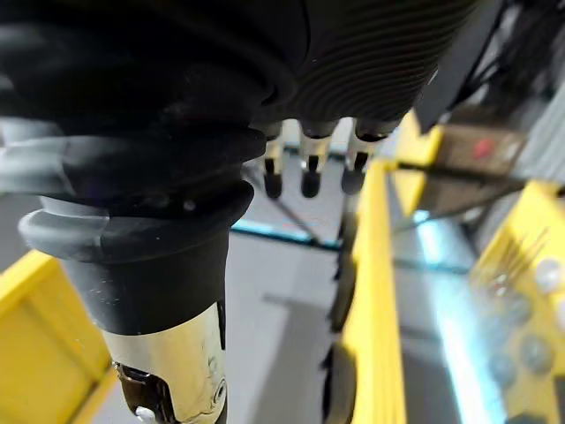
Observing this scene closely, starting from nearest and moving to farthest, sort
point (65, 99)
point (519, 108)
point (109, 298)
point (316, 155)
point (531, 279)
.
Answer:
point (65, 99) < point (109, 298) < point (316, 155) < point (531, 279) < point (519, 108)

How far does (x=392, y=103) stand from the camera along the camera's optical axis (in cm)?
8.8

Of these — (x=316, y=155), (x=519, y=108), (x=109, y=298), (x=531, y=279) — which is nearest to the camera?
(x=109, y=298)

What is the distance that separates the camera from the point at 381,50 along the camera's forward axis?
0.07 m

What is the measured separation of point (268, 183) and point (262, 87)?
0.352 feet

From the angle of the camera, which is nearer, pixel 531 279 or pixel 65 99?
pixel 65 99

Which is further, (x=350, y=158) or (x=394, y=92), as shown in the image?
(x=350, y=158)

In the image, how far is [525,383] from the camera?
60.4 cm

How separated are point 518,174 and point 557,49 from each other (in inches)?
18.47

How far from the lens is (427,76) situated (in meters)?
0.08

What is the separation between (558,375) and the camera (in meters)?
0.53

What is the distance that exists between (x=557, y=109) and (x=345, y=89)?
133.9cm

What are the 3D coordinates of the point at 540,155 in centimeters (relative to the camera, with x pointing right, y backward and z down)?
(97.9, -97.1, -25.1)

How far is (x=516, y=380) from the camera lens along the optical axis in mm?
632

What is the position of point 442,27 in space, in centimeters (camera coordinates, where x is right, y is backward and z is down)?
(4.0, -6.3, -4.6)

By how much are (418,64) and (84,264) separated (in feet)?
0.32

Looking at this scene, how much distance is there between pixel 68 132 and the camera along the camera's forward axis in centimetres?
5.0

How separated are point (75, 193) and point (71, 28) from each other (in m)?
0.03

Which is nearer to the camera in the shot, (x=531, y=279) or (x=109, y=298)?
(x=109, y=298)

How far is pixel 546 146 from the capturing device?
947 millimetres

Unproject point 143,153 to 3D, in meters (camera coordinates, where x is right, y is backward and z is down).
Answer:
(-0.025, -0.051, -0.013)

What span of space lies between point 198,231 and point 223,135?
0.02 meters

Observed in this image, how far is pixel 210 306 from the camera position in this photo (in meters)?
0.08
